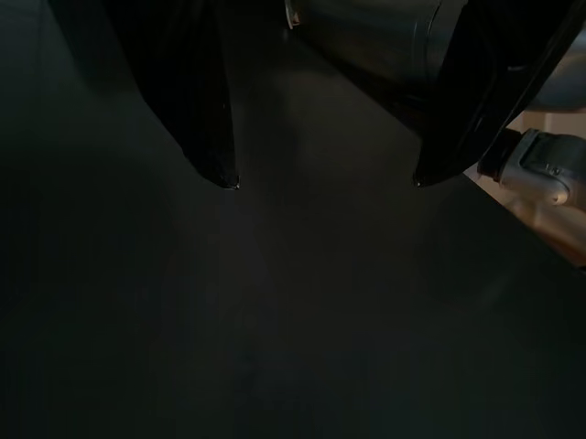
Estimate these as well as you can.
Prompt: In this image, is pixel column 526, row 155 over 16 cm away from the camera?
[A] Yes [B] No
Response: A

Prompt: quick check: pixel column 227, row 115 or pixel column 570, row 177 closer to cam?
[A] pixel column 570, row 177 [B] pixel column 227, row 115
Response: B

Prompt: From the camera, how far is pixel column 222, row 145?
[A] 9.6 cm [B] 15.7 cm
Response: A

